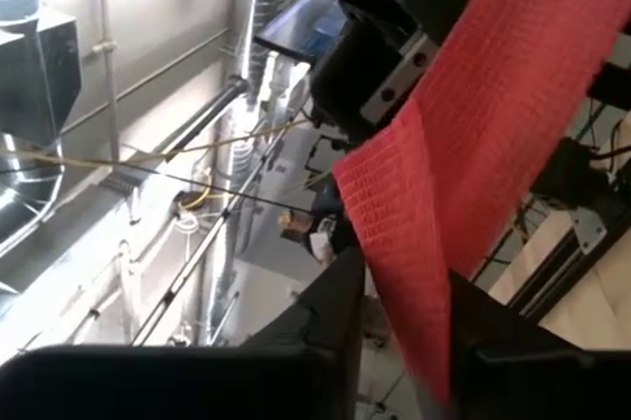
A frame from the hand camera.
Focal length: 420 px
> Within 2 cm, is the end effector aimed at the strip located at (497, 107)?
no
